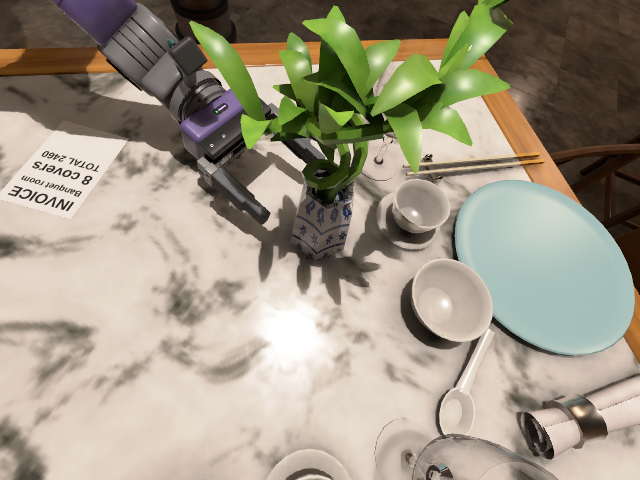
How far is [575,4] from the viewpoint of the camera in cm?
230.6

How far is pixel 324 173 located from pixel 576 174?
1.865 metres

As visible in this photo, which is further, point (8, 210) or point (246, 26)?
point (246, 26)

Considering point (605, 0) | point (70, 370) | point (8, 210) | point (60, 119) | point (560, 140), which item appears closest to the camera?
point (70, 370)

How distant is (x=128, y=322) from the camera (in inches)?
12.73

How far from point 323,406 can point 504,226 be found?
35.0cm

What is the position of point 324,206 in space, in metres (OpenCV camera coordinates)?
(0.004, -0.033, 0.282)

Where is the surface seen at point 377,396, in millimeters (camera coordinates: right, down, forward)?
(64, 174, 321)

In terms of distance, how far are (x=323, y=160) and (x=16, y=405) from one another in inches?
15.10

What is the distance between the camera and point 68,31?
1550mm

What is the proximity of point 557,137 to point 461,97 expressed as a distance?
202.4 centimetres

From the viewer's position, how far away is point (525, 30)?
2.065 meters

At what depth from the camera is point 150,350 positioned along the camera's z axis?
314 mm

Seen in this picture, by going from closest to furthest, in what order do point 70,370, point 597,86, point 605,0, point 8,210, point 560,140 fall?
1. point 70,370
2. point 8,210
3. point 560,140
4. point 597,86
5. point 605,0

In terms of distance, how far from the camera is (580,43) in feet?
6.812

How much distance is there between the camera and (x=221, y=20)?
0.756m

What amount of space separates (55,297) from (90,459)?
0.173m

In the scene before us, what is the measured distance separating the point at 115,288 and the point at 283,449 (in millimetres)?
259

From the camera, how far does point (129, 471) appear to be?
0.891ft

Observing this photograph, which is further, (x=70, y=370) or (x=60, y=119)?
(x=60, y=119)

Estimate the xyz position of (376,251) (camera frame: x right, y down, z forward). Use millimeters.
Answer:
(77, 16, 393)

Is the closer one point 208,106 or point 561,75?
point 208,106

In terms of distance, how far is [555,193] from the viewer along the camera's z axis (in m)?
0.456
